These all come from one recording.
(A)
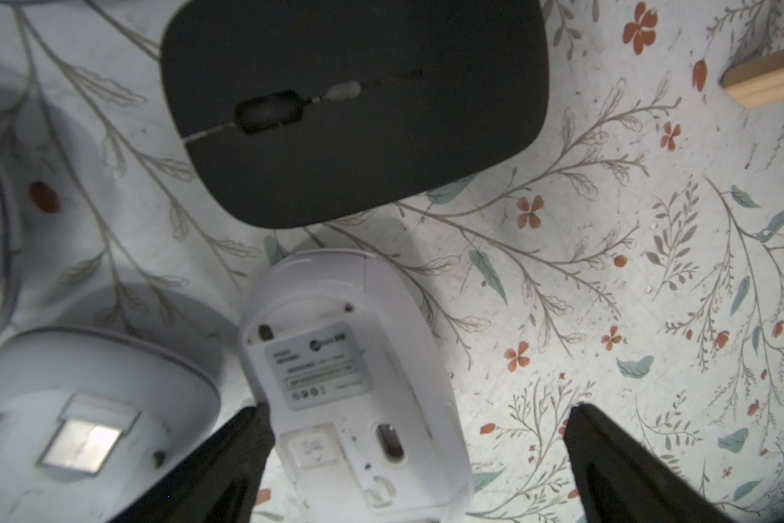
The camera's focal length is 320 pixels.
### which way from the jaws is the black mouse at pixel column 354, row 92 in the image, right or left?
Left

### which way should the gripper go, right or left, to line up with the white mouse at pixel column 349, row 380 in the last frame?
Left

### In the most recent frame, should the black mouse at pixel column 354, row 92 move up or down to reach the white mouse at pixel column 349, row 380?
Down

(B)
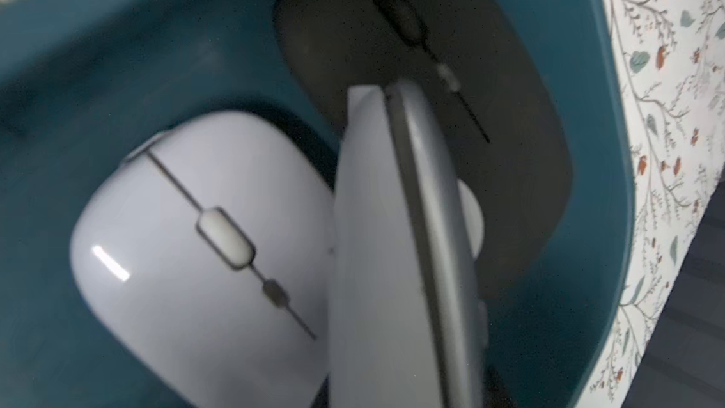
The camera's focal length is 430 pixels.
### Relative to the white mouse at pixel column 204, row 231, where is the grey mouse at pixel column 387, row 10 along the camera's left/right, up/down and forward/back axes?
Right 4.1cm / up 4.6cm / back 0.0cm

